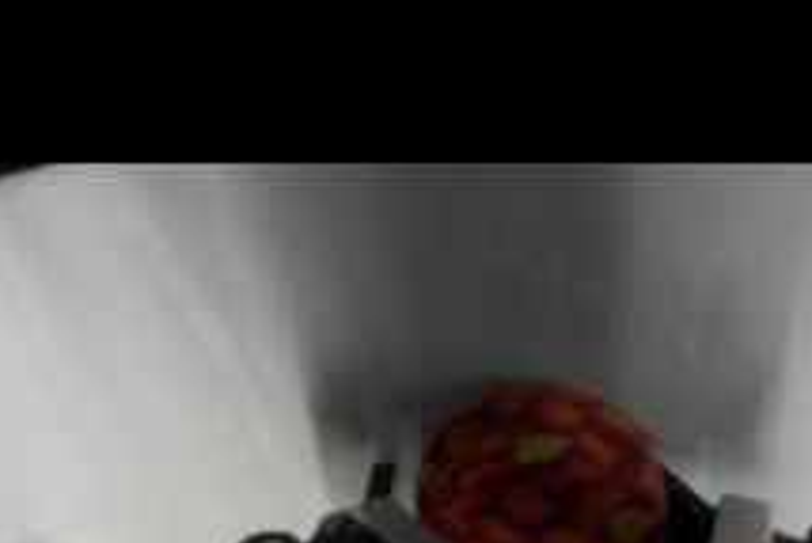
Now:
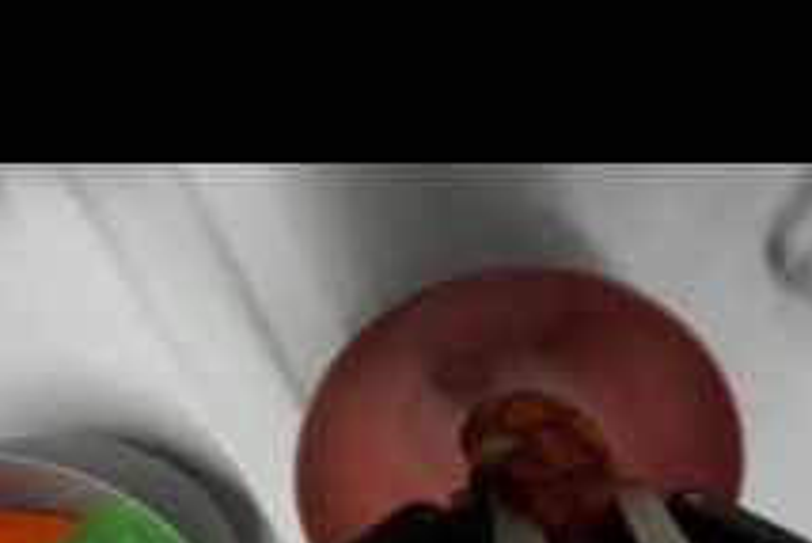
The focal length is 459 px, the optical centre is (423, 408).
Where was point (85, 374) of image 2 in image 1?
out of view
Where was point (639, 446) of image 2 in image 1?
out of view
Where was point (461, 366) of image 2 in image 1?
out of view
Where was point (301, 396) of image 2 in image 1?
out of view
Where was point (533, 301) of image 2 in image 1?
out of view
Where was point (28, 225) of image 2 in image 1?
out of view
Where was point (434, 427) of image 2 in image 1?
out of view
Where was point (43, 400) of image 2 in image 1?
out of view
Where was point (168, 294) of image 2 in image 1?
out of view
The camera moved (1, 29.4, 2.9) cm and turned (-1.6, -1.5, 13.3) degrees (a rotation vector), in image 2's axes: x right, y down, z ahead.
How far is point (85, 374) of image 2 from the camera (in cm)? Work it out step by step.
In image 1: out of view, so can't triangulate
Depth by eye ≈ 23.5 cm
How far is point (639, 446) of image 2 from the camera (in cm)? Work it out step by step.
In image 1: out of view, so can't triangulate
Depth by eye ≈ 21.8 cm
